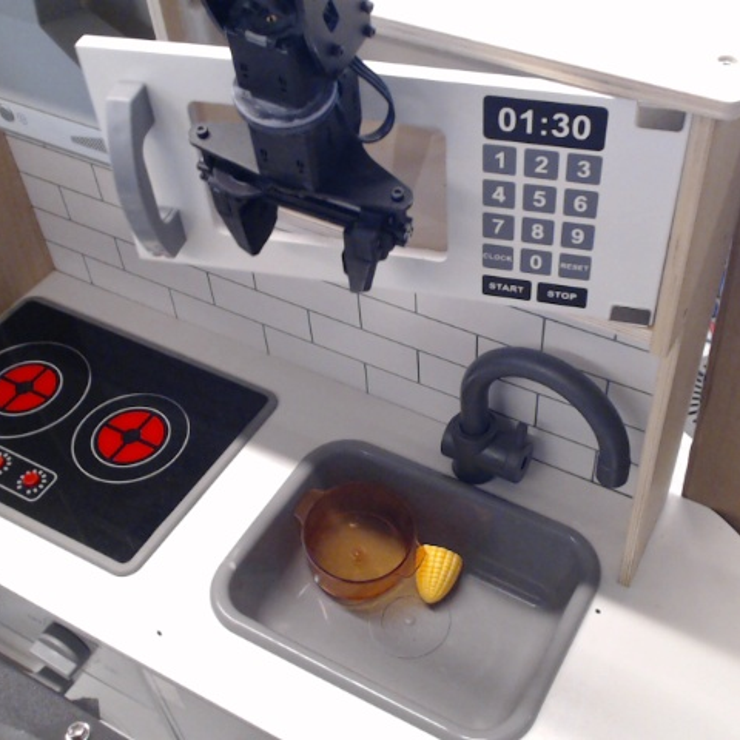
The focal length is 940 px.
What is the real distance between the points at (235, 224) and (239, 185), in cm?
2.4
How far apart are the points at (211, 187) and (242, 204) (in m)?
0.016
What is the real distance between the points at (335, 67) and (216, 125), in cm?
9.2
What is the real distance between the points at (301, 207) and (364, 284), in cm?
4.7
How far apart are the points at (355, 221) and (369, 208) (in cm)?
1.8
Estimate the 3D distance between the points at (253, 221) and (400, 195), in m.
0.086
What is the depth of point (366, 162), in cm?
40.1
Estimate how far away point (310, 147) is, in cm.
36.7
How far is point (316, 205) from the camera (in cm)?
41.2
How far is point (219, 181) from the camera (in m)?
0.413
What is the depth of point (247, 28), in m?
0.327
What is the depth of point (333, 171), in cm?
39.8
